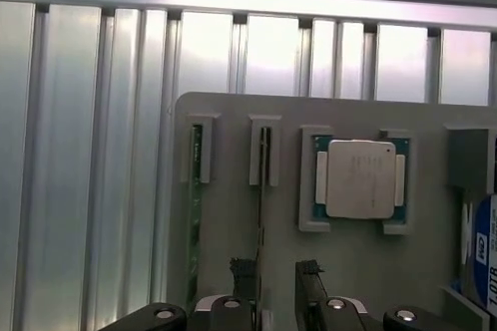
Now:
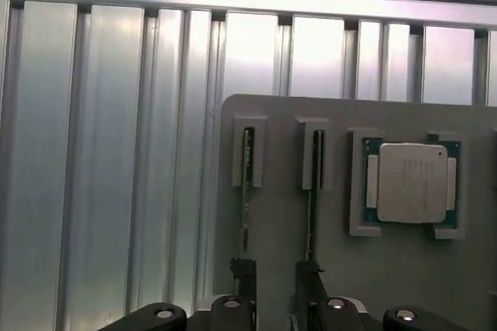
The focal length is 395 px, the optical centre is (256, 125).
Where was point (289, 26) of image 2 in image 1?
[245, 25]
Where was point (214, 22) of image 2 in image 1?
[170, 21]
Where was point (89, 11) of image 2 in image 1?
[47, 10]
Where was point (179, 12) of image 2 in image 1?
[135, 11]
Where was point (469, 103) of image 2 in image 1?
[422, 100]
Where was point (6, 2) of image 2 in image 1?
out of view
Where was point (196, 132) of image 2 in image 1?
[151, 129]
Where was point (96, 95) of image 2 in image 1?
[53, 93]
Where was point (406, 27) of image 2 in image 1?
[360, 25]
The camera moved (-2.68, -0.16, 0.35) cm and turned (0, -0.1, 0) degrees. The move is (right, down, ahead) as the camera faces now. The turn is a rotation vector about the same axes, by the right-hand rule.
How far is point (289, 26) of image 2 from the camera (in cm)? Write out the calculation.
Match in image 1: (245, 25)
Lens distortion: small
With the camera's turn undone = (245, 25) rotated by (0, 0.1, 0) degrees = (246, 25)
Shift in x = 246 - 289 = -43 px
Pixels from centre = 246 - 256 = -10 px
Depth = (focal length × move right - pixels from centre × move ahead) / shift = (395 × (-2.68) - (-10) × 0.35) / (-43) = (-1058.6 - (-3.5)) / (-43) = -1055.1 / (-43) = 24.5 cm
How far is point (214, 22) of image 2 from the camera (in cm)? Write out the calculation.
Match in image 1: (170, 21)
Lens distortion: small
With the camera's turn undone = (170, 21) rotated by (0, 0.1, 0) degrees = (171, 21)
Shift in x = 171 - 214 = -43 px
Pixels from centre = 171 - 256 = -85 px
Depth = (focal length × move right - pixels from centre × move ahead) / shift = (395 × (-2.68) - (-85) × 0.35) / (-43) = (-1058.6 - (-29.75)) / (-43) = -1028.85 / (-43) = 23.9 cm
